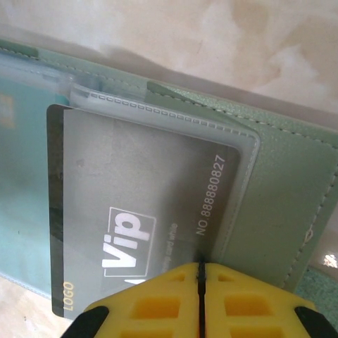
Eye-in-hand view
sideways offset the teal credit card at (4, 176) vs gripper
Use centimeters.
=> left by 7.1
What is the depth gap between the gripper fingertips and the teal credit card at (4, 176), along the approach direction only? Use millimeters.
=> 20
